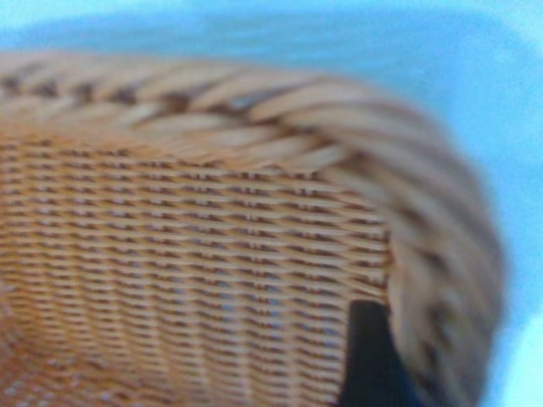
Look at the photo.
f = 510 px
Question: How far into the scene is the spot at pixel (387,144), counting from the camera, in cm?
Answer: 16.3

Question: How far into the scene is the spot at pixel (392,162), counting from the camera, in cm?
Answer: 16.5

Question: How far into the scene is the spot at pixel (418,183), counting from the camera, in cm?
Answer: 16.3

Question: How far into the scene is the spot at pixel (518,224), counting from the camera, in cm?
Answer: 15.5

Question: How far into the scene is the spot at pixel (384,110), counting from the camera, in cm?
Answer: 16.0

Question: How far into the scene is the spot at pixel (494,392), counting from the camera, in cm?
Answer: 17.9

